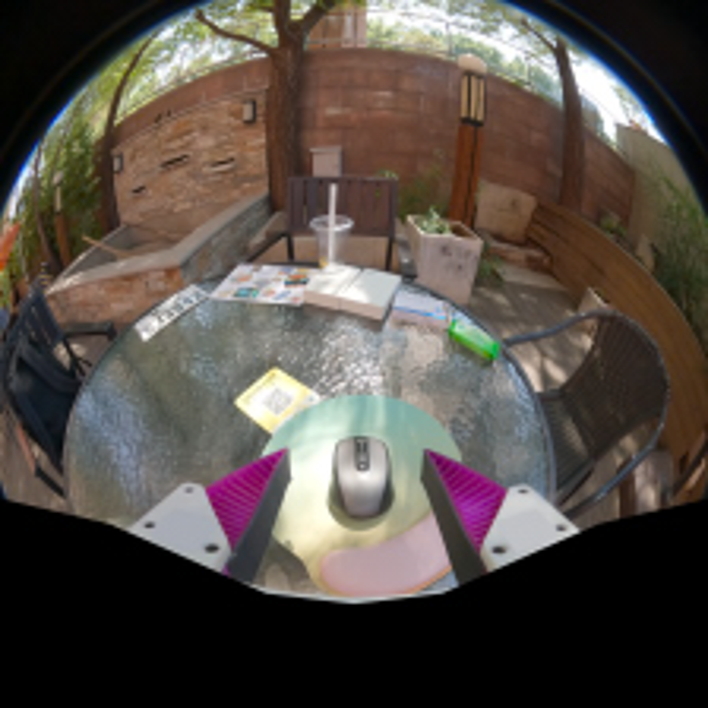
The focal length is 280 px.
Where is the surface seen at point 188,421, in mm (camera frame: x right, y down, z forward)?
(-218, 90, 307)

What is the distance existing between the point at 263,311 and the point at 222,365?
141 millimetres

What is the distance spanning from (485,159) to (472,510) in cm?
364.5

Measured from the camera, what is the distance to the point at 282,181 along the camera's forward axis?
100.66 inches

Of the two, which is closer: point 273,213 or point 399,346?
point 399,346

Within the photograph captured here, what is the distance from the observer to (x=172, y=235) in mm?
2928

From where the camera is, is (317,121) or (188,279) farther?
(317,121)

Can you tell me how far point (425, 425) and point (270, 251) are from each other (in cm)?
211.8

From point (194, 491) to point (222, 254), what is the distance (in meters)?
2.232

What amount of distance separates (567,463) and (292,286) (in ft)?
3.042

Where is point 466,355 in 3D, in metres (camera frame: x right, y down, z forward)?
(0.178, 0.004, 0.418)

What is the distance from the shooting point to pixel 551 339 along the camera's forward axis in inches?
66.43

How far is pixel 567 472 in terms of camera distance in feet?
1.917

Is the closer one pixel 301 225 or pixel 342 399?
pixel 342 399

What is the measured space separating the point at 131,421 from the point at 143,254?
357.9cm

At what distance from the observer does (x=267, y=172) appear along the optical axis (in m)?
2.538

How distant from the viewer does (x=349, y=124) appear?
2.315 meters

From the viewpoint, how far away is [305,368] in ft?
1.273

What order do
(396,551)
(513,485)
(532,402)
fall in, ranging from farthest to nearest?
(532,402) > (513,485) > (396,551)

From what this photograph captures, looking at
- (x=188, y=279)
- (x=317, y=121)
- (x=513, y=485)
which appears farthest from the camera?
(x=317, y=121)

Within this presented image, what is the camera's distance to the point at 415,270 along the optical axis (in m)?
0.790

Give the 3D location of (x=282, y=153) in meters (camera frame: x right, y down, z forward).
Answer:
(-0.770, -2.149, 2.320)

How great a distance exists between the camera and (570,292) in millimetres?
2241
